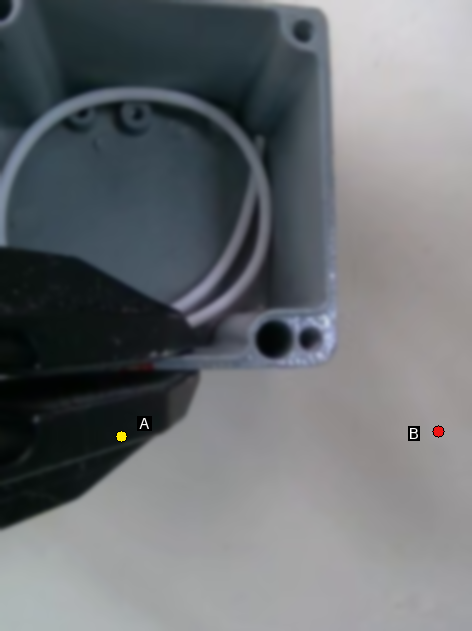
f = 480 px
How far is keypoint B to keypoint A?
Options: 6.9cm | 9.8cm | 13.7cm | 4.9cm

9.8cm

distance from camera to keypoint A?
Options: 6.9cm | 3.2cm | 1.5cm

6.9cm

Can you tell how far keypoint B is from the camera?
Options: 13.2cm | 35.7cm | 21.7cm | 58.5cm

13.2cm

